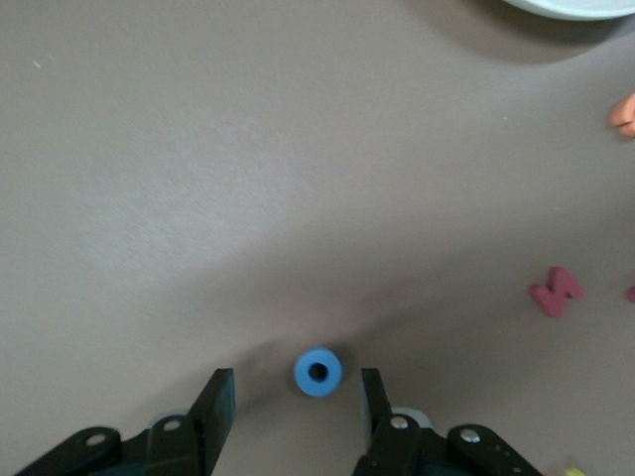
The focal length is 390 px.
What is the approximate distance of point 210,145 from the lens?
0.679 feet

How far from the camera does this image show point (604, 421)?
0.773ft

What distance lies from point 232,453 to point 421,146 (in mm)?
201

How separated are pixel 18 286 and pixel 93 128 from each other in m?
0.090

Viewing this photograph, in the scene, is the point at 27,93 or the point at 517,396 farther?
the point at 517,396

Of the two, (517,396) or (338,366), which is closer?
(338,366)

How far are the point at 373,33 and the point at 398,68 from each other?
2.4 centimetres

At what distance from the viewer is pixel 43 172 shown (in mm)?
197

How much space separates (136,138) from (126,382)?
0.129m

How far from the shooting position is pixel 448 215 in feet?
0.733

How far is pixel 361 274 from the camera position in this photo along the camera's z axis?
21.7cm

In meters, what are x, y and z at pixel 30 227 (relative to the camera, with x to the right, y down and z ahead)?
(-0.149, -0.008, 0.196)

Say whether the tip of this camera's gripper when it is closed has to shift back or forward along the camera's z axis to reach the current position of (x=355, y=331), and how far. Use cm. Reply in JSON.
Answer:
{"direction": "forward", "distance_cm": 5.3}

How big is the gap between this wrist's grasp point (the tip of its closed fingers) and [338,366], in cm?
4.3

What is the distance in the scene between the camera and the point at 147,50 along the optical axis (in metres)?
0.203

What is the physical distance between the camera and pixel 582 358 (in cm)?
23.4

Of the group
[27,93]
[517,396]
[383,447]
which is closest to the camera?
[383,447]

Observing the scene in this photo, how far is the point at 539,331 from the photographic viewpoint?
0.231m

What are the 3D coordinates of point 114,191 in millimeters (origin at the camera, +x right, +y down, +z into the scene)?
(-108, -27, 201)

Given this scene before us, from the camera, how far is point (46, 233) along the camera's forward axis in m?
0.197

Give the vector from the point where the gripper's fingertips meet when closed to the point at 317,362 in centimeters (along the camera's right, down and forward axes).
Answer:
(0.8, 0.2, 4.1)

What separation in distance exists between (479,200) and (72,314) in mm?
233

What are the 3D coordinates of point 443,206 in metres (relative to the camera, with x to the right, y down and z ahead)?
(0.071, -0.021, 0.223)

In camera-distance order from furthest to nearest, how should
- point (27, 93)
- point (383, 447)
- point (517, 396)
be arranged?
point (517, 396) → point (27, 93) → point (383, 447)

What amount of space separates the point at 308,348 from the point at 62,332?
0.129 m

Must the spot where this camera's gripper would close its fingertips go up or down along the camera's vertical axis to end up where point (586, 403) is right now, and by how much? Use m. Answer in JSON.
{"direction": "down", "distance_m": 0.037}
